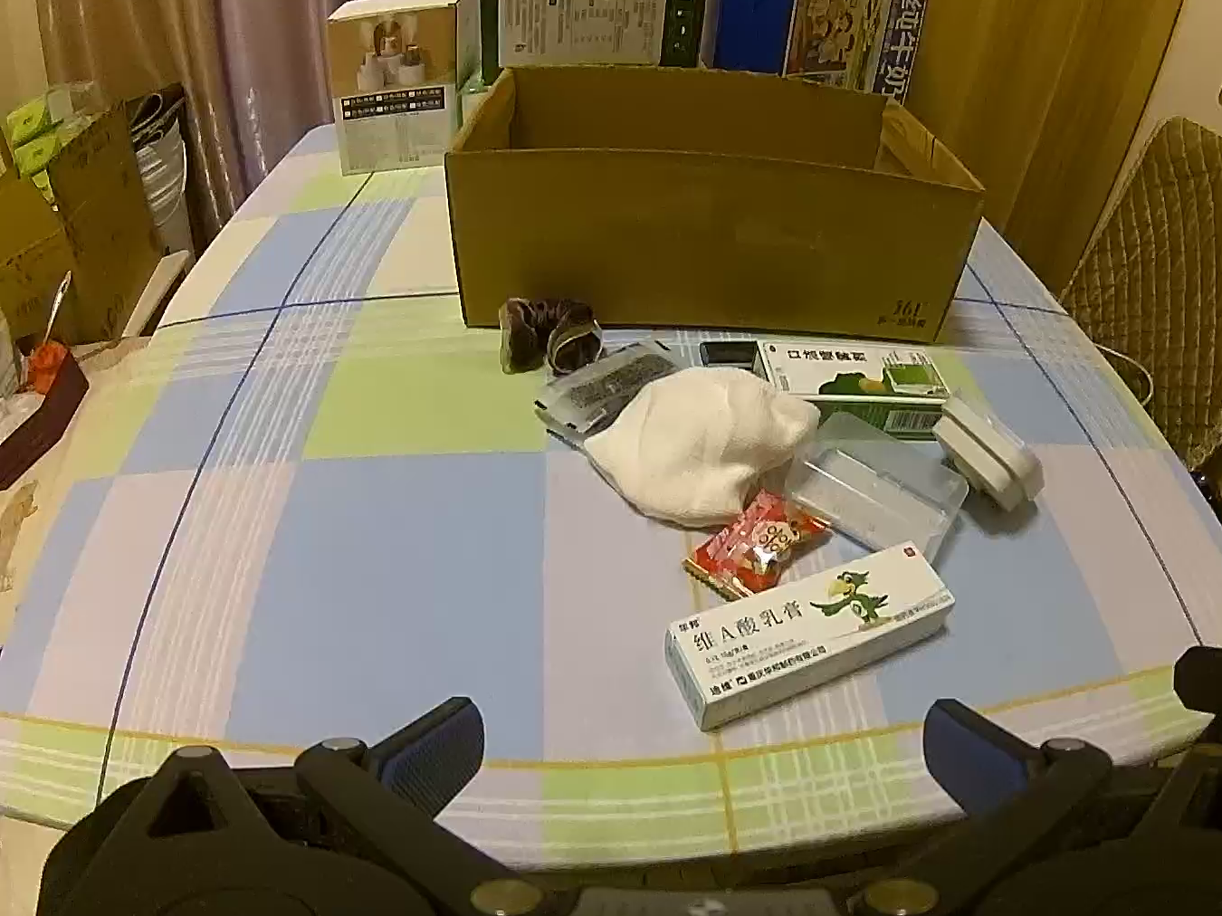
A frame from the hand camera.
From one position equally far from both, which of the grey plug adapter or the open cardboard box at (714, 229) would still fit entirely in the frame at a tighter zoom? Answer in JSON.
Answer:
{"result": "the grey plug adapter"}
Assuming x increases rightward, does the green-and-white carton at (854, 383) have a smaller x-coordinate than the image's centre pixel? Answer in JSON.
Answer:
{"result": "no"}
Would the claim 'the grey plug adapter sits to the left of the red snack packet at (758, 544) from the camera's view' be accurate? Answer in JSON.
Answer:
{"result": "no"}
After a pan to centre the white ointment carton at (809, 634) that stops halfway, on which side of centre does the white ointment carton at (809, 634) remain, left or right? Answer in JSON.
Answer:
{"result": "right"}
From the camera's spot, on which side of the red snack packet at (758, 544) should I tell someone to look for the grey plug adapter, left or right? Answer in JSON.
Answer:
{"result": "right"}
